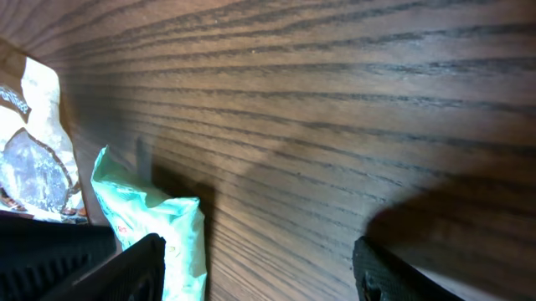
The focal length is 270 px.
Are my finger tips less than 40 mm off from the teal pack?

No.

